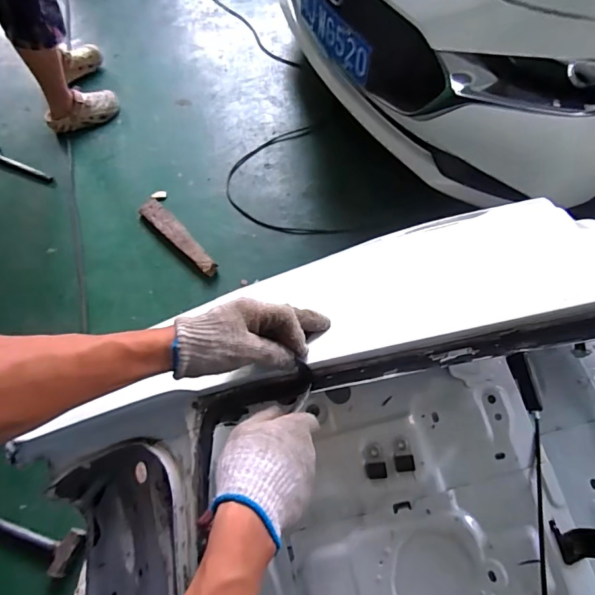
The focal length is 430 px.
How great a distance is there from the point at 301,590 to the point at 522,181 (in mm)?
1189

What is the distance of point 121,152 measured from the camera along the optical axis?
5.945 ft

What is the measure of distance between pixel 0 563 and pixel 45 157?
4.705 feet

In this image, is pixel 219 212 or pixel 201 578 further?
pixel 219 212

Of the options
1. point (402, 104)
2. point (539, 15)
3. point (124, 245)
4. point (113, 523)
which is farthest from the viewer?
point (124, 245)

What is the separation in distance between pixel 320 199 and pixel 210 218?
0.420m

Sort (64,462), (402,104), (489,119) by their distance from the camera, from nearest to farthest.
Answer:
1. (64,462)
2. (489,119)
3. (402,104)

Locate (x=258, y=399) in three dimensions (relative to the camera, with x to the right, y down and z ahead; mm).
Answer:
(-44, 118, 496)

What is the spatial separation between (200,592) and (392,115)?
4.726ft

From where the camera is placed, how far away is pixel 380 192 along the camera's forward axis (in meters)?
1.596

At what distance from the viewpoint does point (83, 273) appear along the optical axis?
151.9cm

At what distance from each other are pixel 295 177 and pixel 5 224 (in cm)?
110.6

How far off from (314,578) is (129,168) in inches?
66.06

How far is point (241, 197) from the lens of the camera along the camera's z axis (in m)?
1.667

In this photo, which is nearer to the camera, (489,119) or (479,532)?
(479,532)

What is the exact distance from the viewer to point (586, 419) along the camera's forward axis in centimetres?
56.2

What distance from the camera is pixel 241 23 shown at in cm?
214.4

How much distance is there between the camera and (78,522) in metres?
1.139

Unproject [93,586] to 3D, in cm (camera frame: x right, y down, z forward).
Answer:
(-38.5, 54.7, 82.3)

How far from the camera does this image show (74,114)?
1.776 m

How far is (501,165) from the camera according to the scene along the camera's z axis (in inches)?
48.01

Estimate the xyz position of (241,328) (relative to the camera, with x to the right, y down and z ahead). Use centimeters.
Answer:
(-5.6, 3.1, 43.1)

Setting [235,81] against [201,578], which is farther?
[235,81]
